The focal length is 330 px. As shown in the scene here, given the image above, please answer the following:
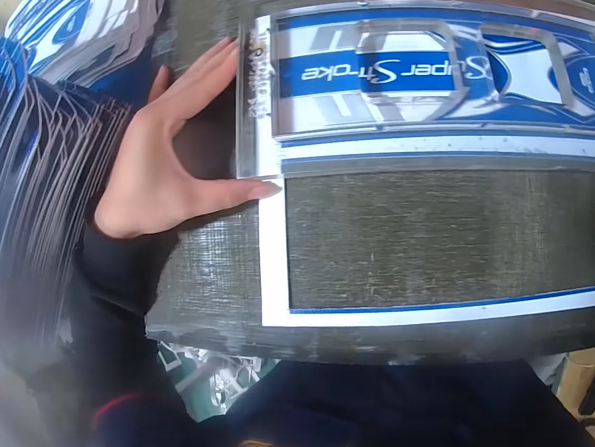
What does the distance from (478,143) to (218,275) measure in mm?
200

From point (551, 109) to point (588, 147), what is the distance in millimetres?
38

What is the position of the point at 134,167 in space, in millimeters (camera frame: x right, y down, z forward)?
(-105, -37, 189)

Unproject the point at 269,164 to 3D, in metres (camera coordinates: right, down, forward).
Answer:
(-0.019, -0.040, 0.218)

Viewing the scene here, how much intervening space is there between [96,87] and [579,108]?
450 mm

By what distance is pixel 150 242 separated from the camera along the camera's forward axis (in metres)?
0.22

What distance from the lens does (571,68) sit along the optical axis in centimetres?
16.0

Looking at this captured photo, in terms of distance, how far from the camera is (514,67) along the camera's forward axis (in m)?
0.18

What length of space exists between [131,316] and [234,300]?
99 millimetres

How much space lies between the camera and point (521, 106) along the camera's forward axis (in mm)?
174

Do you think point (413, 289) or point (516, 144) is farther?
point (413, 289)

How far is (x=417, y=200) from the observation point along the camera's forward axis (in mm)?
203

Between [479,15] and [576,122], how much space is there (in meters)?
0.10

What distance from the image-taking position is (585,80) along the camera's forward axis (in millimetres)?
157

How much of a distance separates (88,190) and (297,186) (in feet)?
0.58

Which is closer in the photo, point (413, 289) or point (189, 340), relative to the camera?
point (413, 289)

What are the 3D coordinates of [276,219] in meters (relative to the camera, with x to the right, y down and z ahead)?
(-0.014, -0.003, 0.224)

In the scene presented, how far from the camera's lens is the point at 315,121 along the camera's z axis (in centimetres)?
21.1

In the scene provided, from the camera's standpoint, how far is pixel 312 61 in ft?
0.69

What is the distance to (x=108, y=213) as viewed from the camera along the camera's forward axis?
0.20 meters
